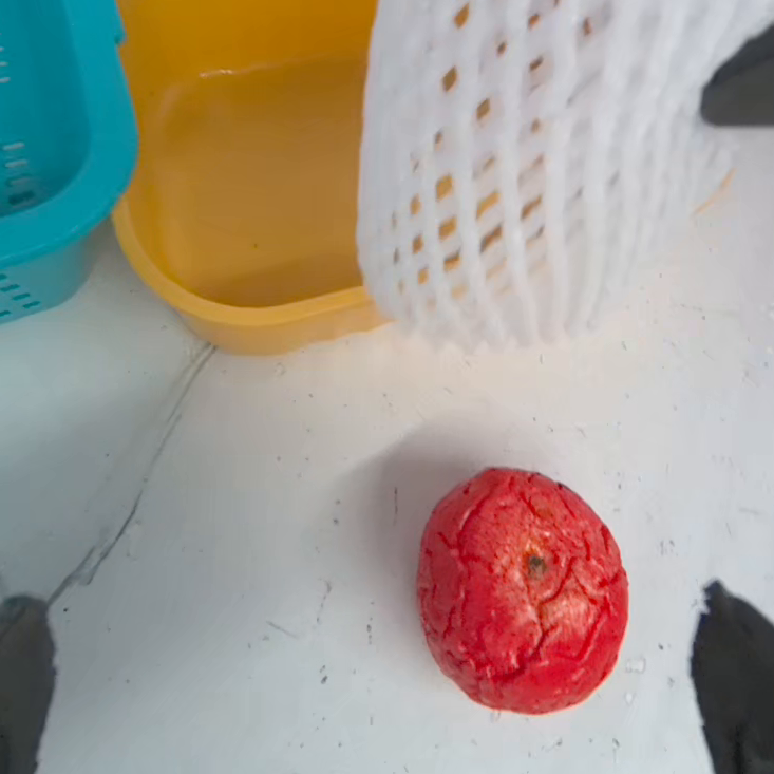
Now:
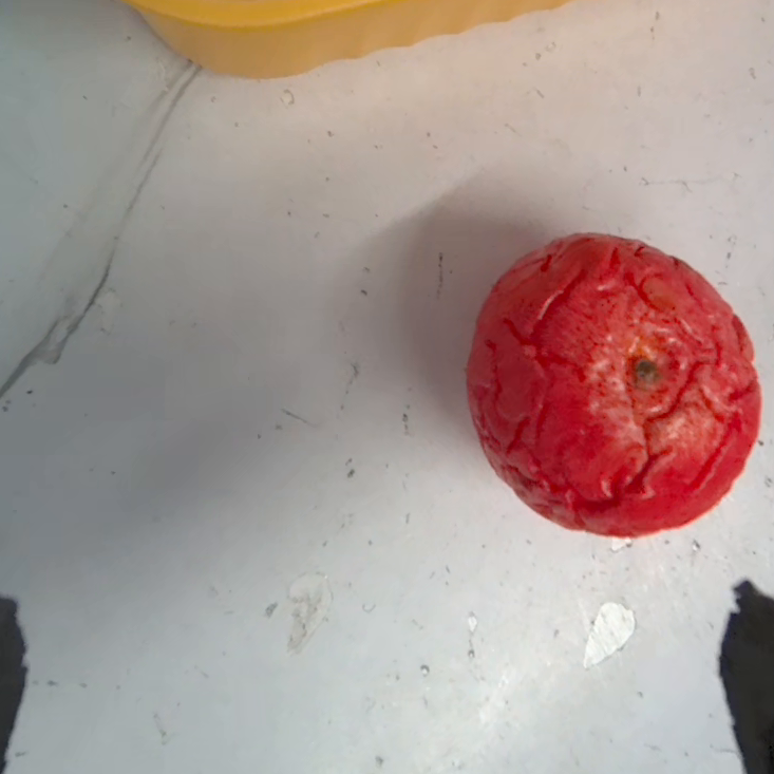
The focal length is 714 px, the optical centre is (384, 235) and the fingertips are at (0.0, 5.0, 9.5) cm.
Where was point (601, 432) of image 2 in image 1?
[506, 612]
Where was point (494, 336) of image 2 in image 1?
[431, 545]
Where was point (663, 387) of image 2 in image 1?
[549, 576]
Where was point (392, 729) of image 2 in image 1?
out of view
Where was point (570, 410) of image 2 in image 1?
[483, 596]
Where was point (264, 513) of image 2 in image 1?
[251, 717]
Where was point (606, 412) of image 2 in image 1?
[508, 596]
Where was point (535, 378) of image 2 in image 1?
[459, 573]
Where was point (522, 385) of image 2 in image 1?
[450, 580]
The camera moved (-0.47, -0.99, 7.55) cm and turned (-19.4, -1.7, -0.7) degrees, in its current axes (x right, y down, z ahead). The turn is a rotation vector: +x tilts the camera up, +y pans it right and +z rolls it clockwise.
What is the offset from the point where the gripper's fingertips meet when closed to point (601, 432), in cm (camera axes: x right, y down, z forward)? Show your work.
Match in image 1: (506, 612)
Lens distortion: small
Without the rotation = (506, 612) rotated by (19.4, 1.7, 0.7) degrees = (511, 343)
Disparity in x = 511 − 601 = -90 px
Pixels from centre = 511 − 384 = 127 px
Depth = (focal length × move right − pixels from centre × move ahead) ÷ disparity = (714 × (-0.47) − 127 × 7.55) ÷ (-90) = (-335.58 − 958.85) ÷ (-90) = -1294.43 ÷ (-90) = 14.4 cm
Right of the camera ≈ 4.4 cm
Down from the camera ≈ 3.7 cm
From the fingertips = (right, down, depth) − fingertips = (4.4, 3.7, 14.4) − (0.0, 5.0, 9.5) = (4.4, -1.3, 4.9) cm
Would closing now pinch that exact spot? no
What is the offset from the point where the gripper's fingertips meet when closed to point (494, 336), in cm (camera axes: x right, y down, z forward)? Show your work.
Match in image 1: (431, 545)
Lens distortion: small, but non-square pixels can throw off triangulation
Depth ≈ 16.6 cm
Right of the camera ≈ 2.6 cm
Down from the camera ≈ 2.2 cm
From the fingertips = (right, down, depth) − fingertips = (2.6, 2.2, 16.6) − (0.0, 5.0, 9.5) = (2.6, -2.8, 7.1) cm
Would closing now pinch that exact spot? no
